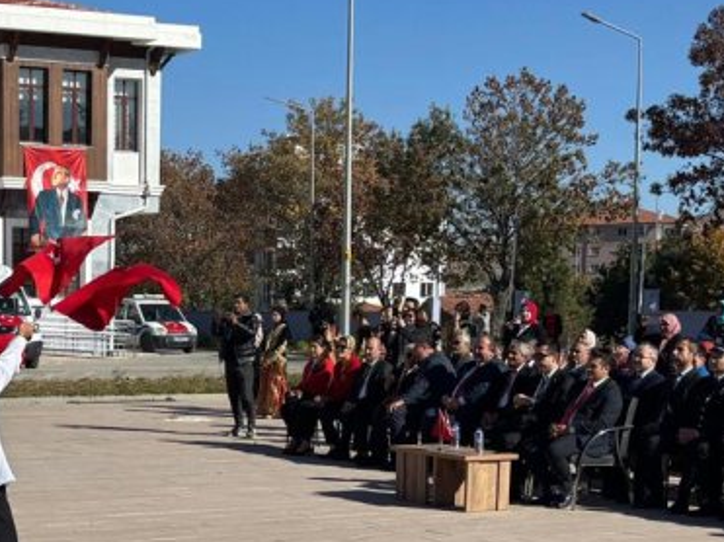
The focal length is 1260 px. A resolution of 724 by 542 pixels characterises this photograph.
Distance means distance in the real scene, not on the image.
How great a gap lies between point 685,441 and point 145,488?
5.11 metres

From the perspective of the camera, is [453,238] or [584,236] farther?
[584,236]

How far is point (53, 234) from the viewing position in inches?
1470

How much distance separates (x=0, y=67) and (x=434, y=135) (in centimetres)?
1447

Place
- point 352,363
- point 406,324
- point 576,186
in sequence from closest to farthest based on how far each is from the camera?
point 352,363, point 406,324, point 576,186

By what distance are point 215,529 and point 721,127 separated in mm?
26762

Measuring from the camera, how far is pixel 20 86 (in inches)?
1439

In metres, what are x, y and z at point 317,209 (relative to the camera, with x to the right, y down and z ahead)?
(-1.65, -2.17, 45.46)

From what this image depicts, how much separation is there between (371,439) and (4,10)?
80.8 feet

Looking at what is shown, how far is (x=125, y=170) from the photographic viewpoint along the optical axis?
39.3m

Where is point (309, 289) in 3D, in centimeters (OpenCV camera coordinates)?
(-199, 69, 4732)

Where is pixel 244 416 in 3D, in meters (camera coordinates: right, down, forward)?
(-1.69, 2.11, 18.35)

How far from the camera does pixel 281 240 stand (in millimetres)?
51267

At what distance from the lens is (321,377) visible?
16143mm

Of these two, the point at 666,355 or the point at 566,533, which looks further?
the point at 666,355

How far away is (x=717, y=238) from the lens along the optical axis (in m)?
53.0

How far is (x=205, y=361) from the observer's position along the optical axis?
35.2 meters

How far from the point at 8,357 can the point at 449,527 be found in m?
6.15

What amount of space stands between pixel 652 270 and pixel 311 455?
38.6m

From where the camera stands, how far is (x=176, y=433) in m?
17.8

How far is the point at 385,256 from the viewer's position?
148 feet

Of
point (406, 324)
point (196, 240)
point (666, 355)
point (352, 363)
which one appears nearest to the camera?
point (666, 355)
